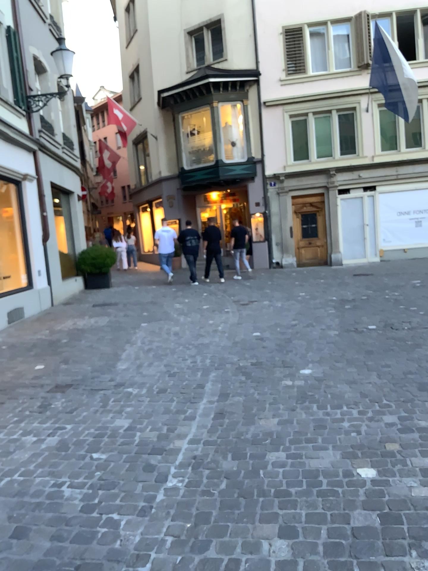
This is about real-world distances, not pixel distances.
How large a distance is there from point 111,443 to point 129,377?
1.40 meters

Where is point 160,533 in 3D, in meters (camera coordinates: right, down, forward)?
(-0.23, 1.11, 2.09)

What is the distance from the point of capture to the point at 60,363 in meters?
4.98

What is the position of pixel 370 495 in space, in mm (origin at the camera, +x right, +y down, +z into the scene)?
(716, 984, 2189)

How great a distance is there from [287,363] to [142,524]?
2.48 m

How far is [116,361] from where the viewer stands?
4.97 m

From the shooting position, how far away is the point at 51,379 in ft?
14.6

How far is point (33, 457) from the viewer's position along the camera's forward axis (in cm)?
291

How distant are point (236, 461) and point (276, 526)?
62 cm

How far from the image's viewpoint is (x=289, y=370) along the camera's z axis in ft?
13.8

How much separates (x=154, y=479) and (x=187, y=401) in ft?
3.77

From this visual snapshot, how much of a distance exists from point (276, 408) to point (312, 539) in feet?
4.73

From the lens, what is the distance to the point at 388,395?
3.35 meters

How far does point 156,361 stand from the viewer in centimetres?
491

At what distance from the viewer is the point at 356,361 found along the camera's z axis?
420 cm

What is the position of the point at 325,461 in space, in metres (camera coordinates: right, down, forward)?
(0.59, 0.96, 2.53)

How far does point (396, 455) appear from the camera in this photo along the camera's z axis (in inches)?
99.2
